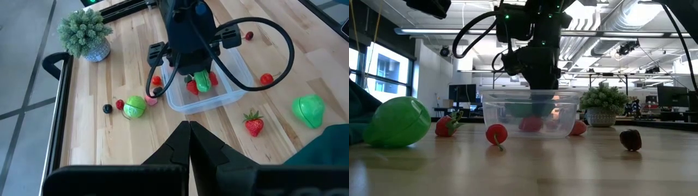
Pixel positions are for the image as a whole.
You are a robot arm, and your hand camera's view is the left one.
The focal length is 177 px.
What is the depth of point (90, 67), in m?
0.570
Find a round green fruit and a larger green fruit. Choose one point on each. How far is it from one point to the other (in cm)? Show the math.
Round green fruit: pixel (134, 106), depth ≈ 40.4 cm
Larger green fruit: pixel (309, 108), depth ≈ 30.1 cm
Offset across the image ≈ 32.4 cm
Depth offset = 40.4 − 30.1 = 10.3 cm
Distance = √(offset across the image² + depth offset²) = √(32.4² + 10.3²) = 34.0 cm
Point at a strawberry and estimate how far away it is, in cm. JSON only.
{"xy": [253, 122], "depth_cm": 32.8}
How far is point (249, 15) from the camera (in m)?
0.520
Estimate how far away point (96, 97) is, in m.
0.495
